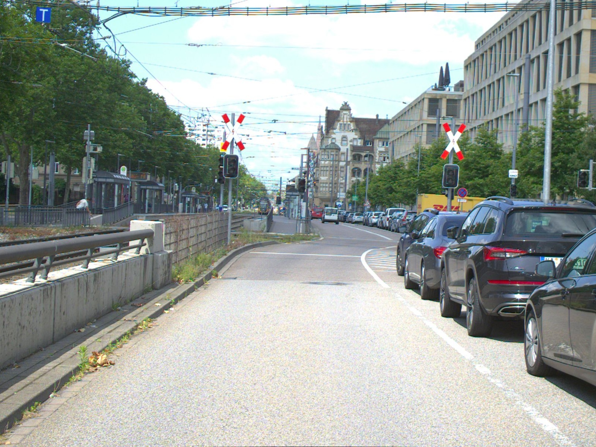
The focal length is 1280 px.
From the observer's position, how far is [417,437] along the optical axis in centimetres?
837

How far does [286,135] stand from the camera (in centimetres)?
4359

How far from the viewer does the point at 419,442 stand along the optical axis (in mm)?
8141

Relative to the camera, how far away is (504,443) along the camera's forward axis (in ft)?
26.8

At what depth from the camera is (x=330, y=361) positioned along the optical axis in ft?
40.2

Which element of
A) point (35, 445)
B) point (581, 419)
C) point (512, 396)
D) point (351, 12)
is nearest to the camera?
point (35, 445)

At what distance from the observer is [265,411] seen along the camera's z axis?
30.3 feet

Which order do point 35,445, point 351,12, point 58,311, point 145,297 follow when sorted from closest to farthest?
point 35,445, point 58,311, point 145,297, point 351,12

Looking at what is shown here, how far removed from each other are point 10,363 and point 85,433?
217 centimetres

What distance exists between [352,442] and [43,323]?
420cm

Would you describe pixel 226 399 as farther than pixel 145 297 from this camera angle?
No

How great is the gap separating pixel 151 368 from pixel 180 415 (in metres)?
2.45

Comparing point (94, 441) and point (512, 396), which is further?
point (512, 396)

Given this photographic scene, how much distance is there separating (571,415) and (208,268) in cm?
1563

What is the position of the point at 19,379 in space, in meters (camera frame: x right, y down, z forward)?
(-2.13, 1.18, 9.79)

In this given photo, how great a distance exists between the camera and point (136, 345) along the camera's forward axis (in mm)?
13093

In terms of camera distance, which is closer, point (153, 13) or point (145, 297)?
point (145, 297)

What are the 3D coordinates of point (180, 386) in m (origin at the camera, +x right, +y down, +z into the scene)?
(-0.95, 1.31, 10.35)

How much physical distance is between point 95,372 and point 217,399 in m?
1.73

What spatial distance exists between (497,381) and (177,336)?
166 inches

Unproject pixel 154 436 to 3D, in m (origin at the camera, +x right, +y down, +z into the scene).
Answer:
(-0.91, 1.35, 8.13)

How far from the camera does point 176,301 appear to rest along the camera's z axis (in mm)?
18180

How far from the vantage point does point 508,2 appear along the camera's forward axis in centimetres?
3251
